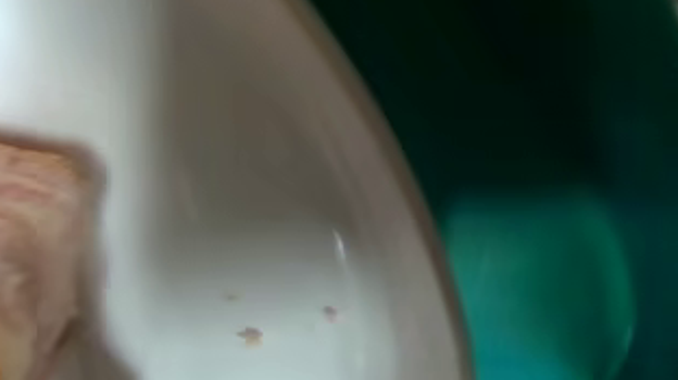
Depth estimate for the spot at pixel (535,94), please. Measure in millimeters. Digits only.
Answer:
78
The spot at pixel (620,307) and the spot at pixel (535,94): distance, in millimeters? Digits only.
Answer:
34
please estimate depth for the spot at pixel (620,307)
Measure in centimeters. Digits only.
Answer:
9
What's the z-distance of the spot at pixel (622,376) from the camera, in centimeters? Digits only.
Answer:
10
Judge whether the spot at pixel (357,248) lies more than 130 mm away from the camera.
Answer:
no
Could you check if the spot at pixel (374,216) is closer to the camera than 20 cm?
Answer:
yes
